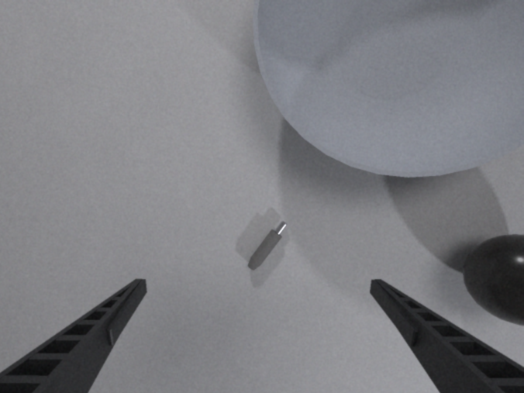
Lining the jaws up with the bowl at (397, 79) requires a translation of 4.1 inches to the right and 4.0 inches up.
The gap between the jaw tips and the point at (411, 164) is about 5.1 inches.
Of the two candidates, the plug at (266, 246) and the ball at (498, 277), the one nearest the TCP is the plug.
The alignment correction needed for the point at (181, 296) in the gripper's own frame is 2.5 inches to the left and 3.0 inches down.
